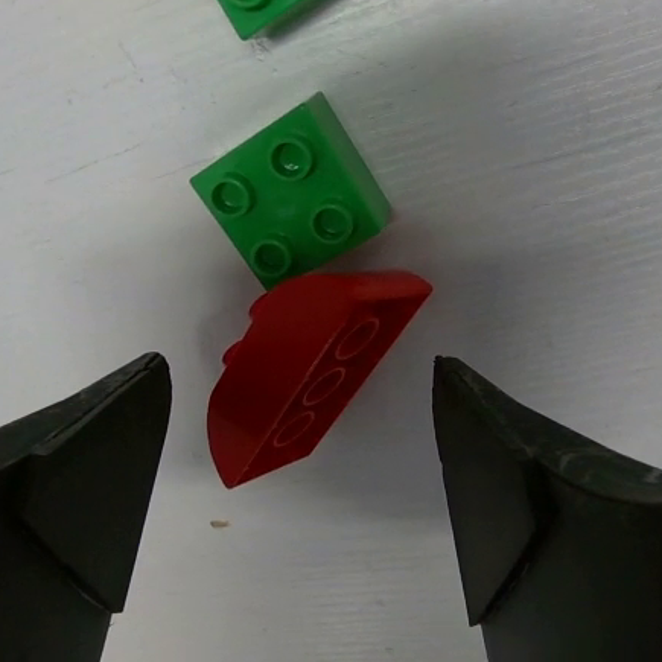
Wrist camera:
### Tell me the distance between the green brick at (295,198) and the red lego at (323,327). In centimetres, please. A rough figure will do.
I'd say 3 centimetres.

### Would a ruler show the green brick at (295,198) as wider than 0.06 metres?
No

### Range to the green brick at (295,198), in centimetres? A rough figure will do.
Around 13 centimetres.

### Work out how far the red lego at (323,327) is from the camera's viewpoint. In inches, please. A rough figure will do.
That's 5 inches.

